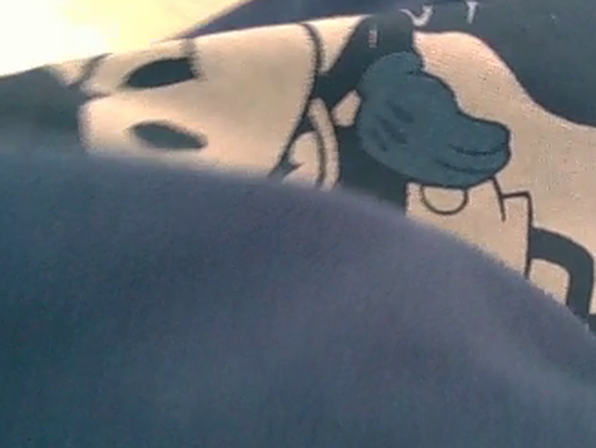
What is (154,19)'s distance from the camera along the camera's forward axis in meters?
0.26

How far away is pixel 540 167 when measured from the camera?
14.0 cm

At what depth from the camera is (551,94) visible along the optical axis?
0.14 metres

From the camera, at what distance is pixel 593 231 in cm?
14.0

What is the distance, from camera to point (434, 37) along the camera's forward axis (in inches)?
5.64

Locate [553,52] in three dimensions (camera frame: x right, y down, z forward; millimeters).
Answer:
(53, -36, 144)

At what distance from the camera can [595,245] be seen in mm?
140

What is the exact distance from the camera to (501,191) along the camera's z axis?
139 millimetres

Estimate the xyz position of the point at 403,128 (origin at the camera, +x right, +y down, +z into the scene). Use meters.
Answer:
(0.021, -0.019, 0.141)

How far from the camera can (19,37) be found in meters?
0.28

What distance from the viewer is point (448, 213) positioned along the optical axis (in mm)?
137

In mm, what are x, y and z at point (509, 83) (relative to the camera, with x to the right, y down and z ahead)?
(43, -29, 141)
